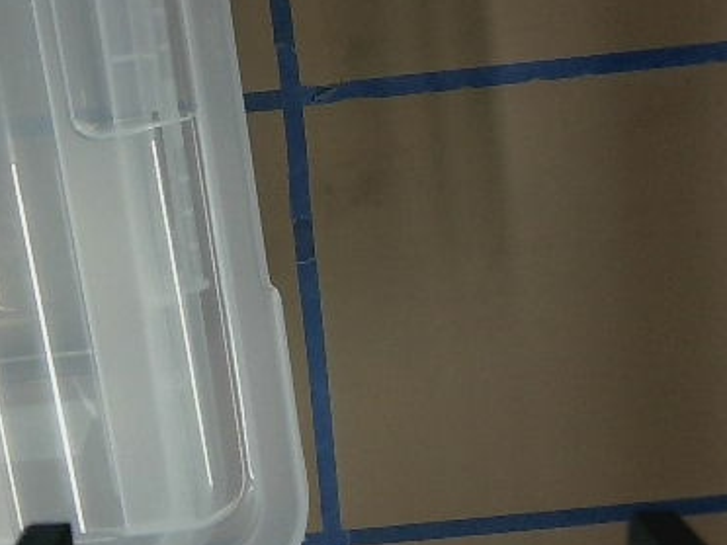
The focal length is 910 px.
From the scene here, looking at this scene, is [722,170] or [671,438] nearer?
[722,170]

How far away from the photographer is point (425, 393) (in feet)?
1.598

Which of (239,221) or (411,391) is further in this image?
(411,391)

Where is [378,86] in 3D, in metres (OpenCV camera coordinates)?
(0.007, -0.092, 0.449)

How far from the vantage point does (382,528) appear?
503mm

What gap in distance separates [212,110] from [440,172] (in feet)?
0.652

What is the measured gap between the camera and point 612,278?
0.480 metres

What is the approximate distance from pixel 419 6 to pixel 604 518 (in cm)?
28.8

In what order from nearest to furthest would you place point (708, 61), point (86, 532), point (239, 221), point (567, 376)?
point (239, 221) < point (86, 532) < point (708, 61) < point (567, 376)

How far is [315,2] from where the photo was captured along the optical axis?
43.7 cm

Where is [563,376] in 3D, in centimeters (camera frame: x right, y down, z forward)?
(10.4, 5.3, 49.1)

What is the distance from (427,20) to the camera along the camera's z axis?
17.45 inches

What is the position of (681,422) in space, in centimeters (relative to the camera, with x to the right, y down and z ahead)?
(16.6, 7.8, 50.2)

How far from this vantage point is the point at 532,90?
1.494ft

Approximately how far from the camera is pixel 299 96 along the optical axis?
17.57 inches

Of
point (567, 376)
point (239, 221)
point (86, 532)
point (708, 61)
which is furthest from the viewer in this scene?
point (567, 376)

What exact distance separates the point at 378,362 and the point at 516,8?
19.2 centimetres

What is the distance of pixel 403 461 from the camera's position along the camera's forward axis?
49.5cm

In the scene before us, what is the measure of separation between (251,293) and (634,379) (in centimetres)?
26.7

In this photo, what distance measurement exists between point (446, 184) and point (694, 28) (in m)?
0.142

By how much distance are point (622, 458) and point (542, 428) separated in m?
0.046

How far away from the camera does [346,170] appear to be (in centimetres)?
45.7

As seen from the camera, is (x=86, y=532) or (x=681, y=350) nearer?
(x=86, y=532)
